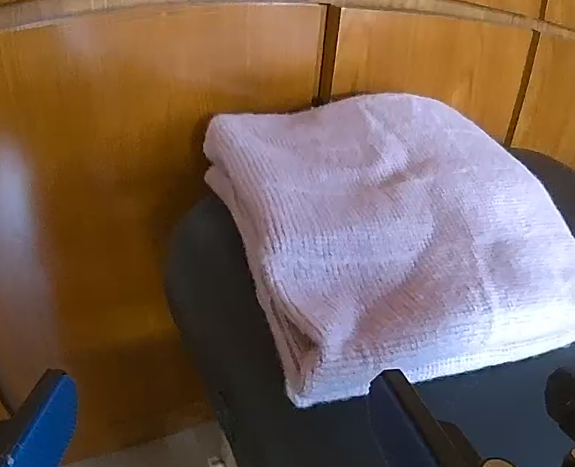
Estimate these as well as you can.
Is the camera more than 5 inches away from the point at (x=525, y=205)? (Y/N) Y
I want to know how far the point at (x=526, y=420) is from the camera. Report lengths in inches. ~8.8 inches
Which one is closer up, the point at (x=411, y=128) or the point at (x=265, y=425)? the point at (x=265, y=425)
Need depth of the point at (x=22, y=354) from the camera. Report lengths in inches. ~16.1 inches
depth from camera for the point at (x=423, y=325)
Report lengths in inches. ~8.3 inches
